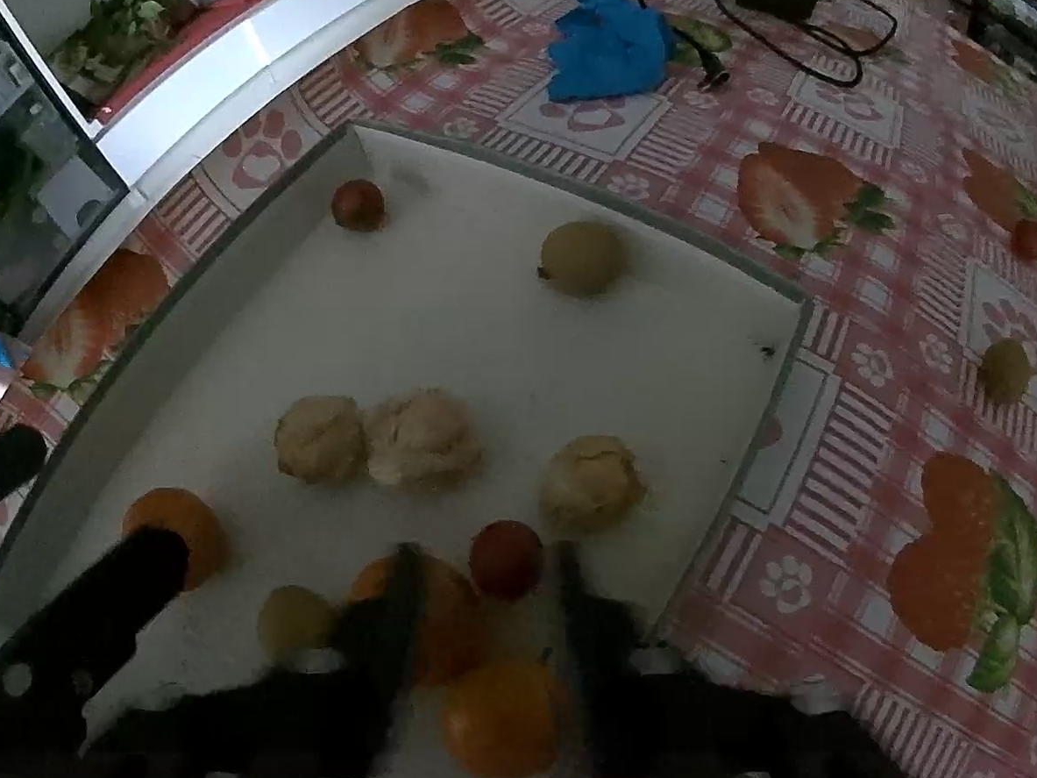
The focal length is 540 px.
The yellow-green fruit located at (580, 256) is placed, relative to the small red fruit located at (357, 205), to the right in this shot.
In this picture, the blue cloth located at (614, 46) is positioned, with respect to the small red fruit located at (357, 205), to the right.
Vertical direction in the photo, the blue cloth located at (614, 46) to the small red fruit located at (357, 205): down.
Vertical direction of the yellow-green fruit located at (580, 256) from the blue cloth located at (614, 46) in the frame: down
